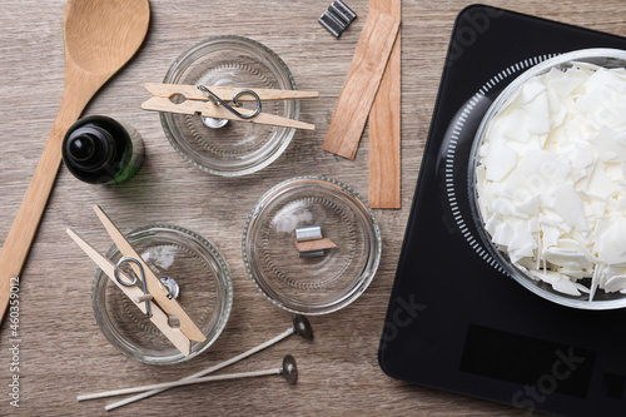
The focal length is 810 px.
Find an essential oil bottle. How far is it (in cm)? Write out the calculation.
Position in the image: (102, 150)
Endpoints: (63, 143), (143, 158)
Size in pixels = √((143 − 63)² + (158 − 143)²) = 81 px
Real size ≈ 3.3 cm
Depth = focal length × real size ÷ size in pixels = 810 × 3.3 ÷ 81 = 33.0 cm
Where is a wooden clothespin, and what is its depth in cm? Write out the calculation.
Position in the image: (220, 105)
Endpoints: (144, 102), (316, 98)
Size in pixels = √((316 − 144)² + (102 − 98)²) = 172 px
Real size ≈ 7.1 cm
Depth = focal length × real size ÷ size in pixels = 810 × 7.1 ÷ 172 = 33.4 cm
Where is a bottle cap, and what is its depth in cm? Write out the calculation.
Position in the image: (89, 148)
Endpoints: (65, 148), (113, 147)
Size in pixels = √((113 − 65)² + (148 − 147)²) = 48 px
Real size ≈ 1.9 cm
Depth = focal length × real size ÷ size in pixels = 810 × 1.9 ÷ 48 = 32.1 cm
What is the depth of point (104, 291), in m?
0.360
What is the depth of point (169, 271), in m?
0.364
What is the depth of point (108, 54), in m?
0.359
